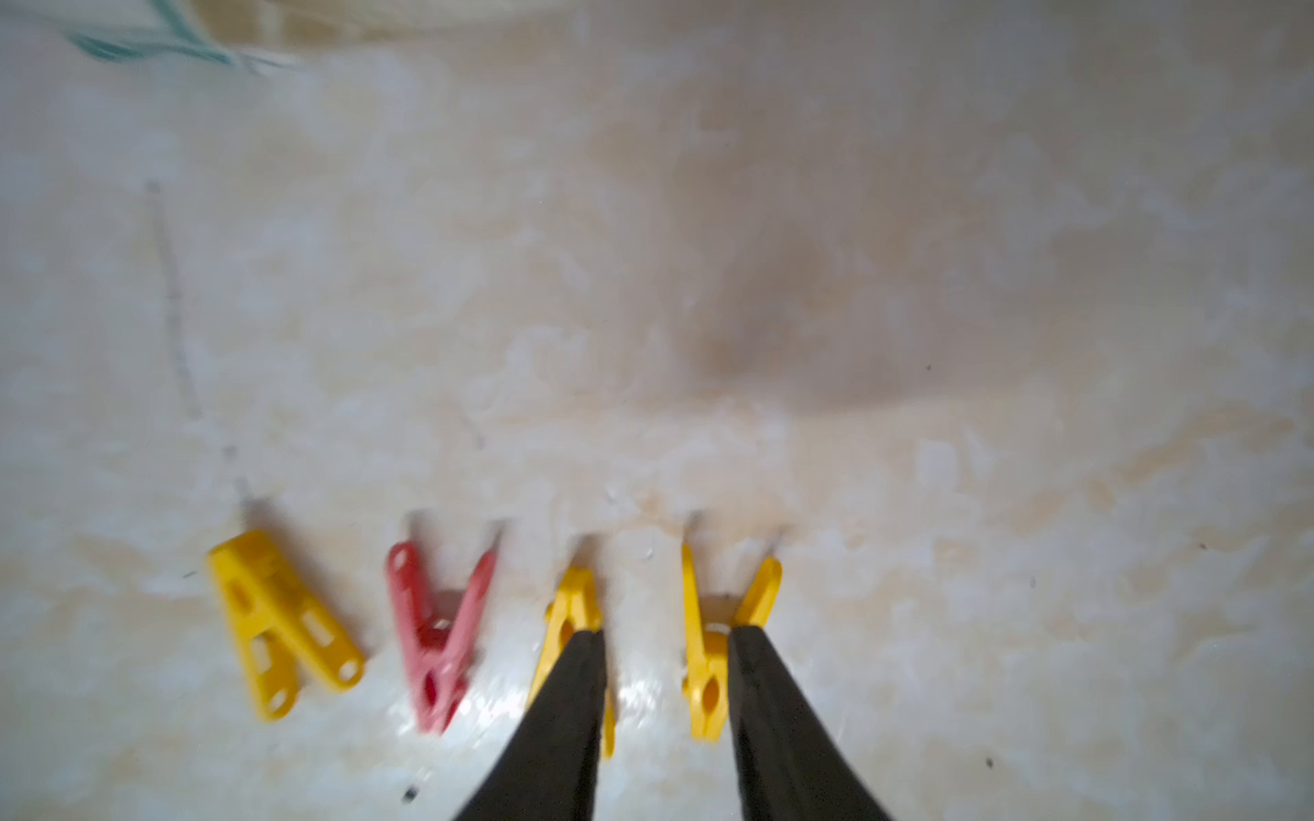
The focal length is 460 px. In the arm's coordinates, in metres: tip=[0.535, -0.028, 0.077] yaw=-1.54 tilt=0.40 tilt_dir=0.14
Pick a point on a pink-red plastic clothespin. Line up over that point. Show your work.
Pink-red plastic clothespin: pixel (435, 648)
Going straight down, the gripper lands at: (668, 569)
Error right in the picture ~ -0.071 m
Error up in the picture ~ -0.023 m
Picture right, in the arm's axes = (cos(yaw), sin(yaw)) = (cos(-1.54), sin(-1.54)) = (0.031, -1.000)
Picture up, in the arm's axes = (-sin(yaw), cos(yaw)) = (1.000, 0.031)
Move = error right * picture right + error up * picture up = -0.071 * (0.031, -1.000) + (-0.023) * (1.000, 0.031) = (-0.025, 0.070) m
New position = tip + move = (0.535, -0.028) + (-0.025, 0.070) = (0.510, 0.042) m
Distance to move = sqrt((-0.025)**2 + 0.070**2) = 0.074 m
Lined up already (within 0.02 m)? 0.074 >= 0.02, so no
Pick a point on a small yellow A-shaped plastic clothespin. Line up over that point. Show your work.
Small yellow A-shaped plastic clothespin: pixel (280, 622)
Going straight down, the gripper lands at: (668, 569)
Error right in the picture ~ -0.118 m
Error up in the picture ~ -0.015 m
Picture right, in the arm's axes = (cos(yaw), sin(yaw)) = (cos(-1.54), sin(-1.54)) = (0.031, -1.000)
Picture up, in the arm's axes = (-sin(yaw), cos(yaw)) = (1.000, 0.031)
Move = error right * picture right + error up * picture up = -0.118 * (0.031, -1.000) + (-0.015) * (1.000, 0.031) = (-0.019, 0.118) m
New position = tip + move = (0.535, -0.028) + (-0.019, 0.118) = (0.516, 0.090) m
Distance to move = sqrt((-0.019)**2 + 0.118**2) = 0.120 m
Lined up already (within 0.02 m)? 0.120 >= 0.02, so no
